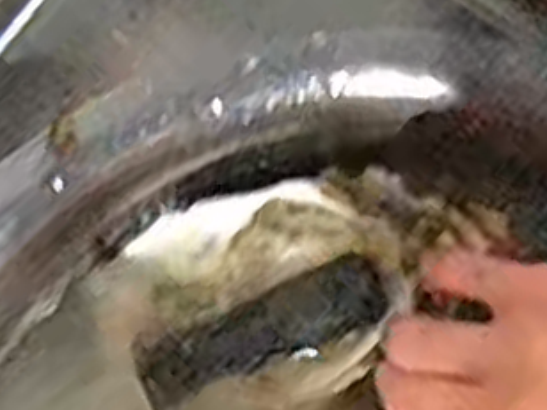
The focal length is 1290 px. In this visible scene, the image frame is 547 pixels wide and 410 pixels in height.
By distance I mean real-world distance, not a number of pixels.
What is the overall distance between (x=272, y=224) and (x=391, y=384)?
3.85 inches

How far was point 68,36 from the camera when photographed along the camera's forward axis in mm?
623

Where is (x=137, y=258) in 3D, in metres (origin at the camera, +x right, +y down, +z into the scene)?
(-0.055, 0.021, 0.523)

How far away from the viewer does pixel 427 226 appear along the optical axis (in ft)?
1.66

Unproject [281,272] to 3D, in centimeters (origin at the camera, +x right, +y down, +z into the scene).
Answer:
(0.3, 2.7, 52.2)

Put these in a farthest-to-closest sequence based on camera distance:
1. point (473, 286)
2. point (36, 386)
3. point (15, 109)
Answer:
point (15, 109) → point (36, 386) → point (473, 286)

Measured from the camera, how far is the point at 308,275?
521 millimetres

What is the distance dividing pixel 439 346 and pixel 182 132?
0.13 meters

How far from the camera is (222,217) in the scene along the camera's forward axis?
520 millimetres

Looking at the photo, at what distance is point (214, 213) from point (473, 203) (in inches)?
4.13

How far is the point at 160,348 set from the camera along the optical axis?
524mm

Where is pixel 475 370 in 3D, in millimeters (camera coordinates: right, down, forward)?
(67, 55, 431)

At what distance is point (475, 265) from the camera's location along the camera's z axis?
1.479 feet

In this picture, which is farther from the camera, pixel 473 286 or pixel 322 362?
pixel 322 362

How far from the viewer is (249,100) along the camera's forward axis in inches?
19.15

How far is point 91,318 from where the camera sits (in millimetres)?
522

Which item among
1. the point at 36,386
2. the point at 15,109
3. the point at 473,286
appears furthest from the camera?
the point at 15,109

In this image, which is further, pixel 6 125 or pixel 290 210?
pixel 6 125

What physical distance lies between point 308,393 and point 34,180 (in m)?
0.14

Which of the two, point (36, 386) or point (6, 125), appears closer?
point (36, 386)

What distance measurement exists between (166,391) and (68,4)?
205 millimetres

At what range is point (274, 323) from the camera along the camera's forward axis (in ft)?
1.72

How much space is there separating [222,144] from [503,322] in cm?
12.9
